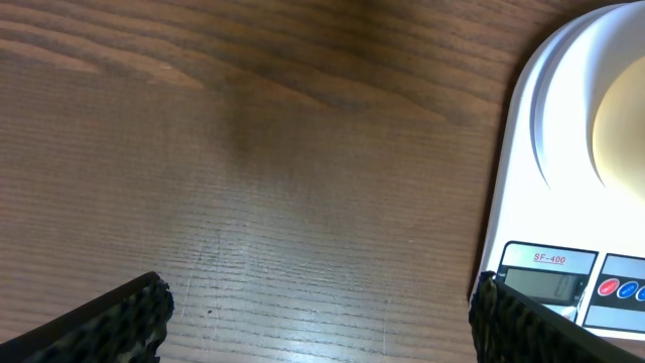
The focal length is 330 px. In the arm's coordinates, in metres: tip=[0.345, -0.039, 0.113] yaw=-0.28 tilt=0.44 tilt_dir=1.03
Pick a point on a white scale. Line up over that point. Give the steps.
White scale: at (565, 245)
Going straight down, the gripper lands at: (301, 227)
Offset right in the image ≈ 0.172 m
Offset up in the image ≈ -0.010 m
Image right, in the arm's axes = (cos(yaw), sin(yaw)) = (cos(-0.28), sin(-0.28)) = (0.961, -0.276)
Image up, in the arm's axes = (-sin(yaw), cos(yaw)) = (0.276, 0.961)
Move = offset right × image right + offset up × image up = 0.172 × (0.961, -0.276) + (-0.010) × (0.276, 0.961) = (0.163, -0.057) m
Goal = tip + move = (0.345, -0.039) + (0.163, -0.057) = (0.508, -0.096) m
Distance to move = √(0.163² + (-0.057)²) = 0.173 m
Already lined up (within 0.02 m)? 0.173 ≥ 0.02, so no
